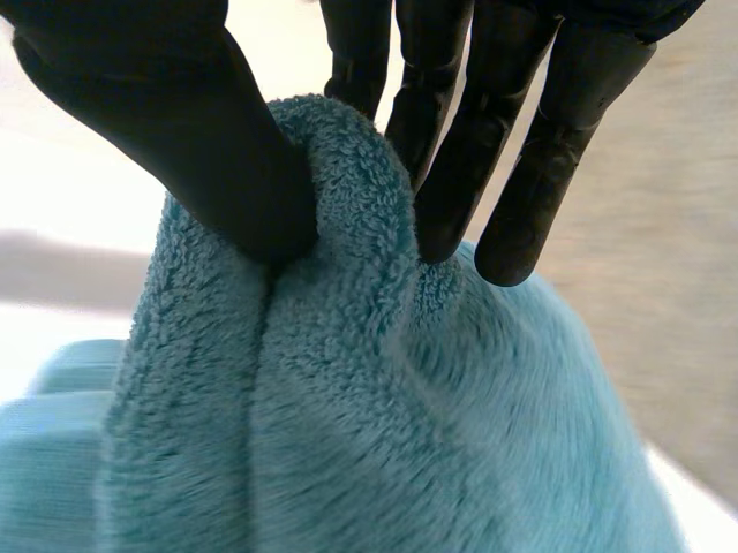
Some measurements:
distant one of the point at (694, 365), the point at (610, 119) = point at (610, 119)
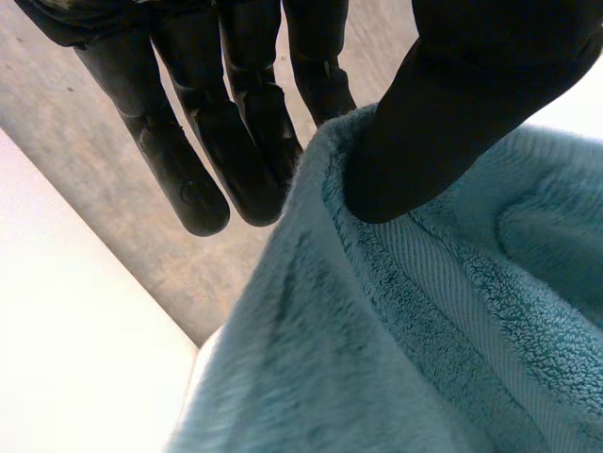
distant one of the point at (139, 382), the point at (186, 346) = point at (186, 346)
